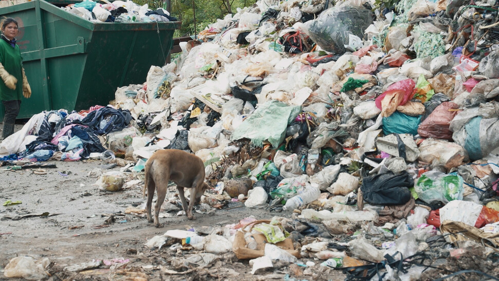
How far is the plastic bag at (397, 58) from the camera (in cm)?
619.9
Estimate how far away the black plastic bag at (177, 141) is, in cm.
667.6
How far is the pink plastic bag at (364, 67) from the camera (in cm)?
615.6
